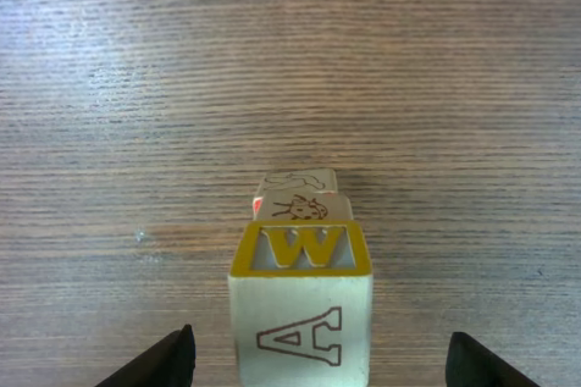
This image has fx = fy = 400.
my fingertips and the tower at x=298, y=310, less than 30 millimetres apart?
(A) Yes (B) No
A
